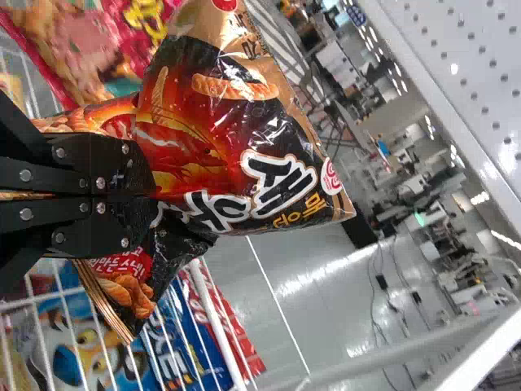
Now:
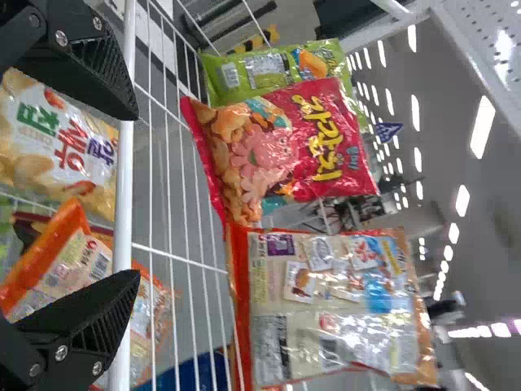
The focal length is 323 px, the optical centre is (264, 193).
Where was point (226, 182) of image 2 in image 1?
[60, 76]
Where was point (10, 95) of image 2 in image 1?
out of view
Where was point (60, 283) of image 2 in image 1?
out of view
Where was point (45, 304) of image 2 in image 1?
out of view
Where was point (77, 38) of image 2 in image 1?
on the gripper
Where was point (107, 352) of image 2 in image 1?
on the gripper
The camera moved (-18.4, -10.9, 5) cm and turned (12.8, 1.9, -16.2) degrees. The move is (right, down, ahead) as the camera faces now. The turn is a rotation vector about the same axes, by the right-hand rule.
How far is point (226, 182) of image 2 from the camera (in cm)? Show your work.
Match in image 1: (60, 76)
Lens distortion: small
With the camera's turn undone = (60, 76) rotated by (-12.8, -1.9, 16.2) degrees = (89, 101)
Shift in x = 89 - 226 = -137 px
Pixels from centre = 89 - 264 = -175 px
Depth = (focal length * move right - pixels from centre * move ahead) / shift = (323 * (-18.4) - (-175) * 5) / (-137) = (-5943.2 - (-875)) / (-137) = -5068.2 / (-137) = 37.0 cm
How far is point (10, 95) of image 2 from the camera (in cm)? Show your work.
Match in image 1: out of view, so can't triangulate
Estimated depth ≈ 41.2 cm
